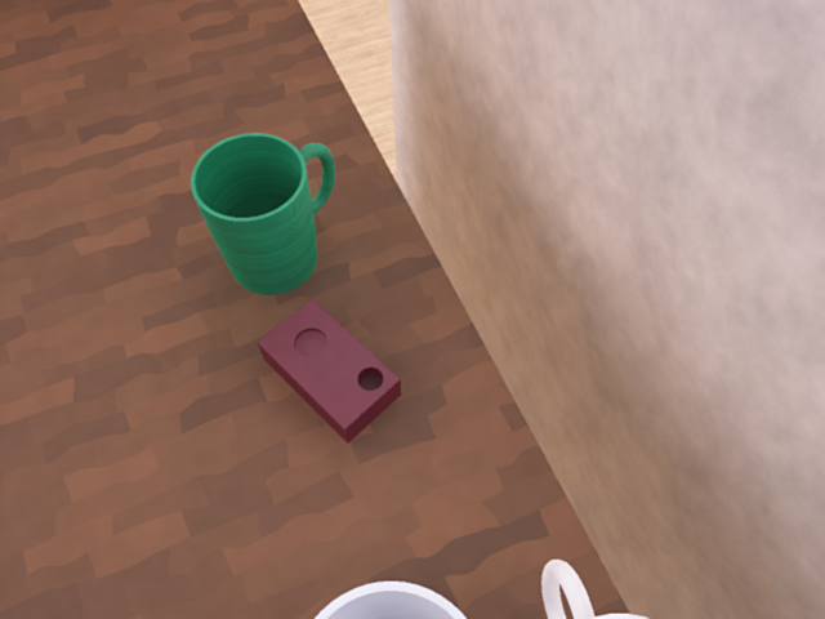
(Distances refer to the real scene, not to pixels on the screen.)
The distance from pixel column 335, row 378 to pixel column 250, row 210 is 17 cm.
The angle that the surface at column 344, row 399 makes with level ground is 0°.
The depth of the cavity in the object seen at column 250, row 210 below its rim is 10 cm.
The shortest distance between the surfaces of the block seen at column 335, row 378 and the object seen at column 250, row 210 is 3 cm.
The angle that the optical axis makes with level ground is 59°.
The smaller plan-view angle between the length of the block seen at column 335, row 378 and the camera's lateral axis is 45°.
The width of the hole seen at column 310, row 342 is 2 cm.
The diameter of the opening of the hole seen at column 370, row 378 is 2 cm.
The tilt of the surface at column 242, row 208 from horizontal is 87°.
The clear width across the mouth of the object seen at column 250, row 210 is 7 cm.
